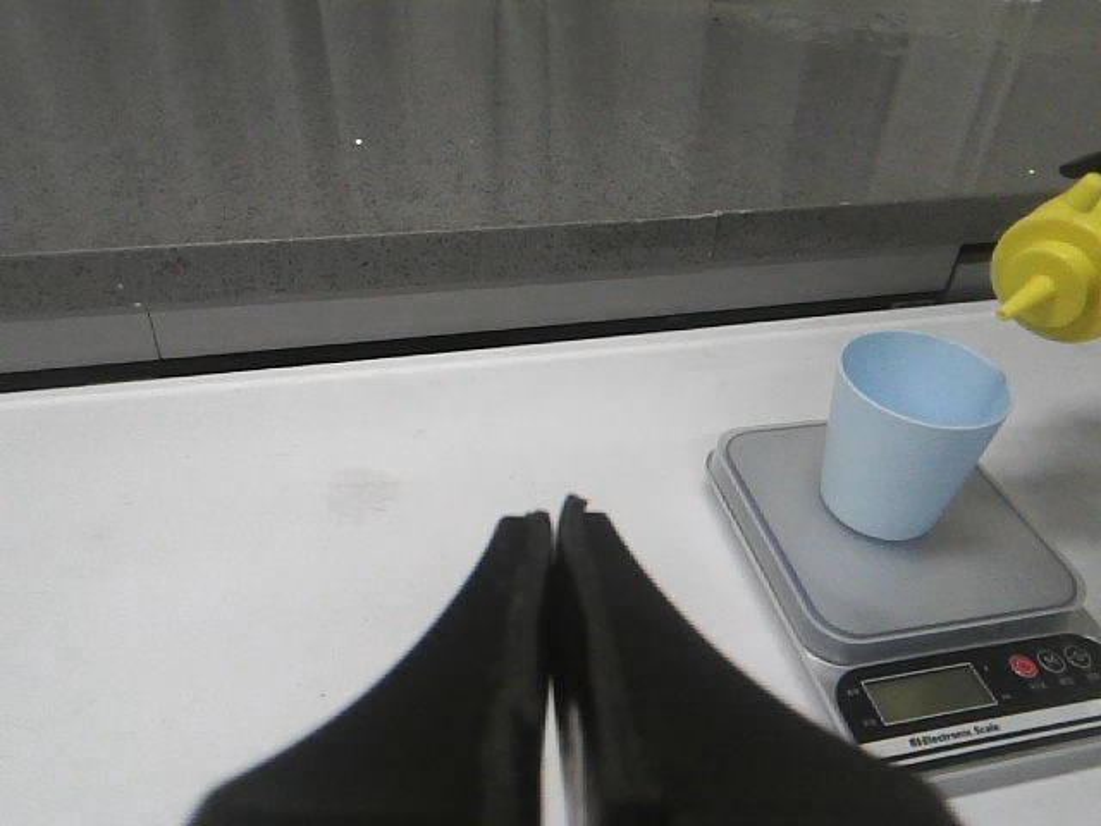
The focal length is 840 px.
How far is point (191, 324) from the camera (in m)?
0.555
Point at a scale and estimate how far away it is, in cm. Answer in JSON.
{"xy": [950, 649], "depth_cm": 38.8}
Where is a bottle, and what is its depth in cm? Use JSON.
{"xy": [1045, 267], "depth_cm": 40.4}
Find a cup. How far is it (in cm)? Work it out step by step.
Position in the image: (904, 460)
Edge pixels: (852, 528), (946, 340)
Apparent size = √((946 − 852)² + (528 − 340)²) = 210 px
Actual size ≈ 10.1 cm
Distance = focal length × actual size / apparent size = 840 × 10.1 / 210 = 40.4 cm
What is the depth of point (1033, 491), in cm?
49.8
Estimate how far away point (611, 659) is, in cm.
7.9
